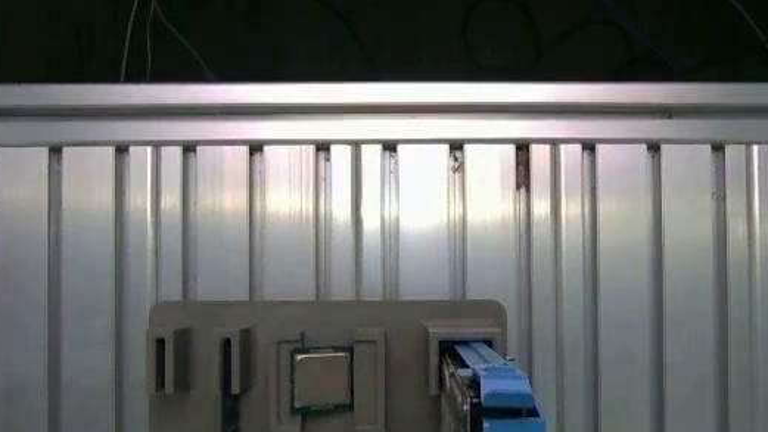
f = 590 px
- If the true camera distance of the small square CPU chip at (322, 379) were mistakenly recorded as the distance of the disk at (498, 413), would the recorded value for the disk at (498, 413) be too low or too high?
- too high
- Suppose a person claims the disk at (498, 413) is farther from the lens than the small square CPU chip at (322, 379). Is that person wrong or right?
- wrong
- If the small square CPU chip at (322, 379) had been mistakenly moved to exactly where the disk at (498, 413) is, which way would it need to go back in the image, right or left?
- left
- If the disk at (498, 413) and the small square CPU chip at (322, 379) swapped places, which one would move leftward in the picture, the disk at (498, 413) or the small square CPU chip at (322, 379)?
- the disk
